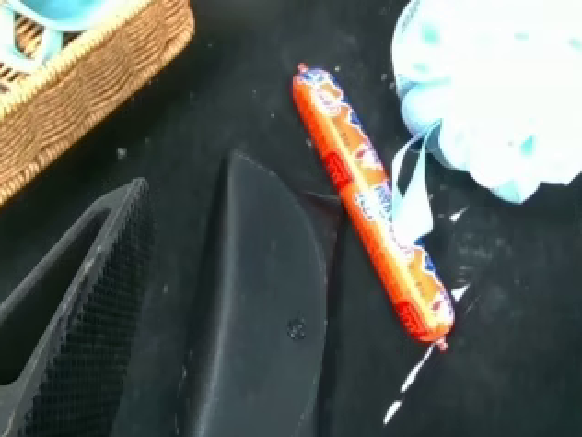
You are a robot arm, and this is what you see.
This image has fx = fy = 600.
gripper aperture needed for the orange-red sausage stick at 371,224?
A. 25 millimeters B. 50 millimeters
A
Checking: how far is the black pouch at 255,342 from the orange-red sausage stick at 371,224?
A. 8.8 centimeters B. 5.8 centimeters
A
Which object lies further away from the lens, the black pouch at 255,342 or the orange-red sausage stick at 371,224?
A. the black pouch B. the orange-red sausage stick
B
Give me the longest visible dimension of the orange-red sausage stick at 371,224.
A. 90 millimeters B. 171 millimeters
B
